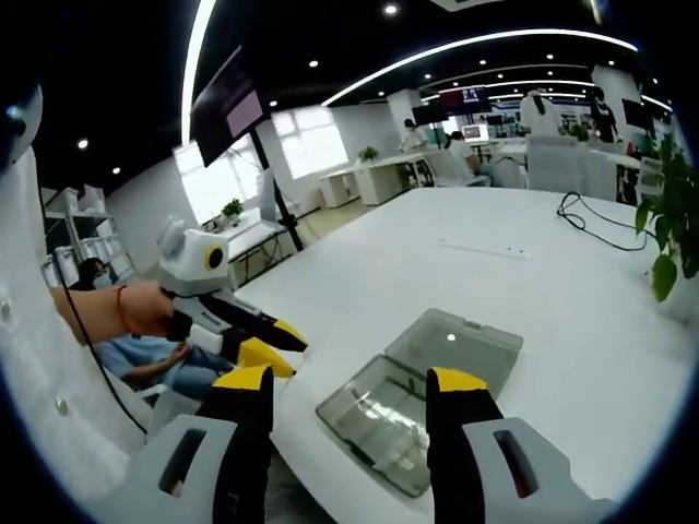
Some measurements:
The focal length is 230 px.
In this picture, how far from the camera is the box at x=382, y=420? -> 0.24 meters.
Estimate how far from the lens the spot at pixel x=184, y=200 is. -> 3.64 meters.
Camera-to-spot at pixel x=461, y=192 range? -> 0.95 meters.
